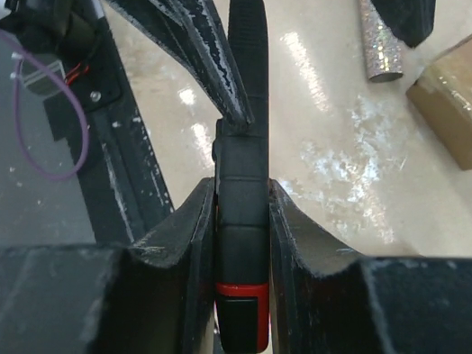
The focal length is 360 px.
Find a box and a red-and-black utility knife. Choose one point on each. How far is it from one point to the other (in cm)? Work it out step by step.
Box: pixel (469, 96), depth ≈ 31.3 cm
Red-and-black utility knife: pixel (240, 150), depth ≈ 12.0 cm
Offset in the image plane ≈ 20.7 cm
Depth offset = 31.3 − 12.0 = 19.3 cm
Total distance = √(offset in the image plane² + depth offset²) = √(20.7² + 19.3²) = 28.3 cm
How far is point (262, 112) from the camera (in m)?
0.127
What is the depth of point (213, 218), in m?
0.118
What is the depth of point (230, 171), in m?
0.117
